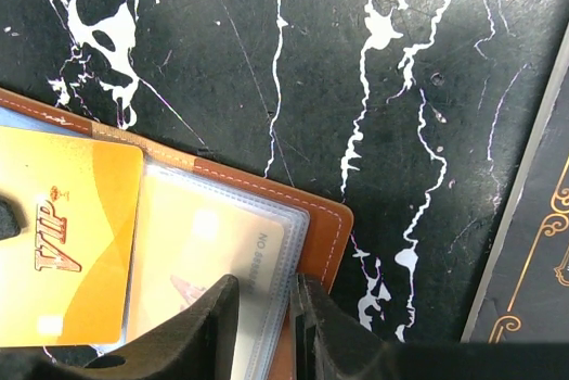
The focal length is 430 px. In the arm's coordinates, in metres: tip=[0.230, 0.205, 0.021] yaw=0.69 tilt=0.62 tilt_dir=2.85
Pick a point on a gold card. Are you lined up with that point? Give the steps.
Gold card: at (195, 237)
Spot straight below the gripper: (264, 280)
Offset right in the image: about -0.027 m
Offset up in the image: about 0.013 m
Image right, in the arm's axes = (cos(yaw), sin(yaw)) = (cos(0.69), sin(0.69)) = (0.771, 0.637)
Image up, in the arm's axes = (-sin(yaw), cos(yaw)) = (-0.637, 0.771)
Move = offset right * image right + offset up * image up = -0.027 * (0.771, 0.637) + 0.013 * (-0.637, 0.771) = (-0.029, -0.007) m
Goal = tip + move = (0.230, 0.205) + (-0.029, -0.007) = (0.201, 0.198) m
Distance to move = sqrt((-0.029)^2 + (-0.007)^2) = 0.030 m
Lined up (within 0.02 m)? 0.030 >= 0.02, so no
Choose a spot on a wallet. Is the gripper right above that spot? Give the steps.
Wallet: at (331, 226)
Spot straight below the gripper: (264, 280)
Offset right in the image: about 0.021 m
Offset up in the image: about 0.020 m
Image right, in the arm's axes = (cos(yaw), sin(yaw)) = (cos(0.69), sin(0.69)) = (0.771, 0.637)
Image up, in the arm's axes = (-sin(yaw), cos(yaw)) = (-0.637, 0.771)
Move = offset right * image right + offset up * image up = 0.021 * (0.771, 0.637) + 0.020 * (-0.637, 0.771) = (0.003, 0.029) m
Goal = tip + move = (0.230, 0.205) + (0.003, 0.029) = (0.233, 0.234) m
Distance to move = sqrt(0.003^2 + 0.029^2) = 0.029 m
Lined up (within 0.02 m)? 0.029 >= 0.02, so no
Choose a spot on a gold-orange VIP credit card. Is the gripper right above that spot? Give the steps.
Gold-orange VIP credit card: at (49, 286)
Spot straight below the gripper: (264, 280)
Offset right in the image: about -0.078 m
Offset up in the image: about -0.007 m
Image right, in the arm's axes = (cos(yaw), sin(yaw)) = (cos(0.69), sin(0.69)) = (0.771, 0.637)
Image up, in the arm's axes = (-sin(yaw), cos(yaw)) = (-0.637, 0.771)
Move = offset right * image right + offset up * image up = -0.078 * (0.771, 0.637) + (-0.007) * (-0.637, 0.771) = (-0.056, -0.055) m
Goal = tip + move = (0.230, 0.205) + (-0.056, -0.055) = (0.174, 0.150) m
Distance to move = sqrt((-0.056)^2 + (-0.055)^2) = 0.078 m
Lined up (within 0.02 m)? 0.078 >= 0.02, so no
